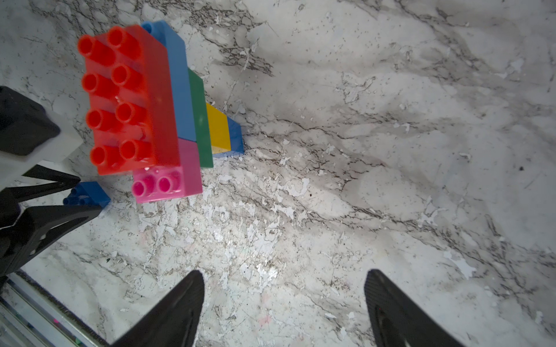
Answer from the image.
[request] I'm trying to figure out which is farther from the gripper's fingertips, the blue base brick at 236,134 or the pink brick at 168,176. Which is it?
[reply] the blue base brick
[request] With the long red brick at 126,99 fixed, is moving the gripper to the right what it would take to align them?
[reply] no
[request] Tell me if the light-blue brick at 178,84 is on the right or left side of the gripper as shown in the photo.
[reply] left
